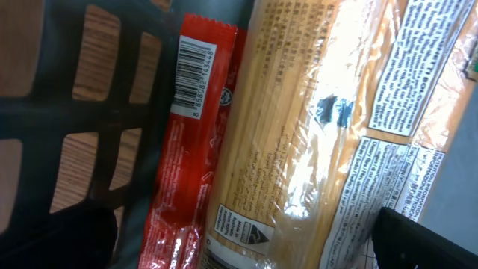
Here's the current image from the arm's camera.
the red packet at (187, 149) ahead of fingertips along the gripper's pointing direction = 3 cm
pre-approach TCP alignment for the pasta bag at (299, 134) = 2 cm to the right, 4 cm up
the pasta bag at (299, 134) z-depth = 8 cm
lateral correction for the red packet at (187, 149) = left
